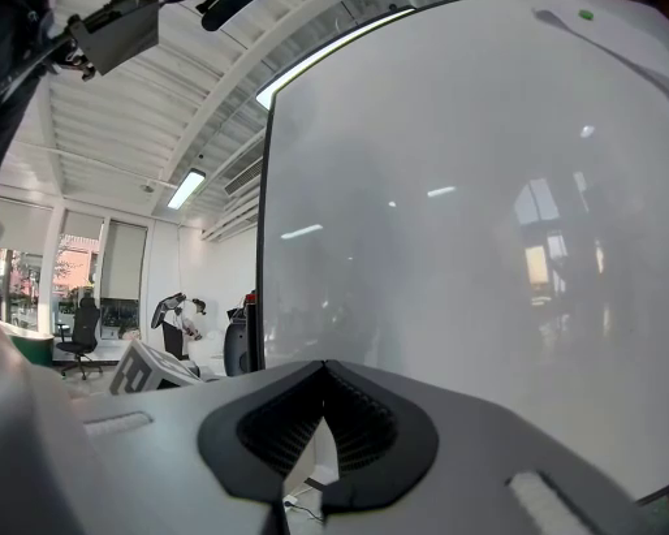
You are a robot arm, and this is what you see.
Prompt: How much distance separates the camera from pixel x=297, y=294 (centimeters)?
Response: 29.6cm

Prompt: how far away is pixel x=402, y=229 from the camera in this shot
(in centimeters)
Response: 21.8cm

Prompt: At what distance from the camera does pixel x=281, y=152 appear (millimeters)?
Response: 359mm

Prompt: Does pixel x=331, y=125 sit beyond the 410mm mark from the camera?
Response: No

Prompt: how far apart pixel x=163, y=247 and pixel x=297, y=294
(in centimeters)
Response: 453.6cm

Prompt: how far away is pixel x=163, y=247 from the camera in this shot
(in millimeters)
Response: 3220mm

